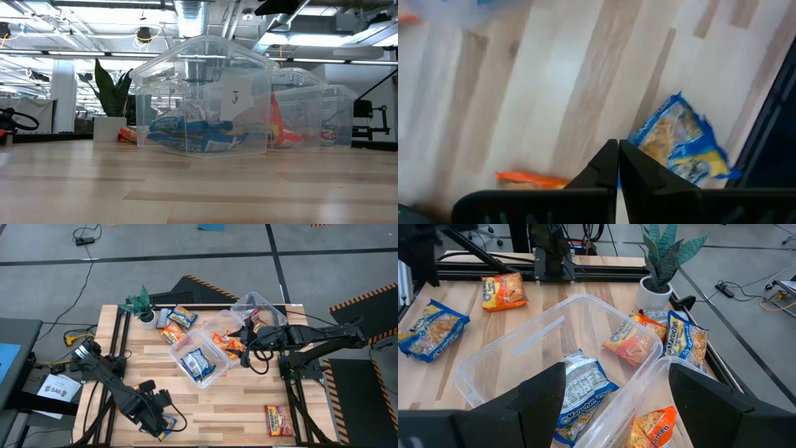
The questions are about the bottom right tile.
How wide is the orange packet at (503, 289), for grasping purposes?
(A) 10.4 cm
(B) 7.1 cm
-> (A)
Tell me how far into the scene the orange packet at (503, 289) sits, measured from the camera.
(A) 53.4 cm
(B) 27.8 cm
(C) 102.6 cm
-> (A)
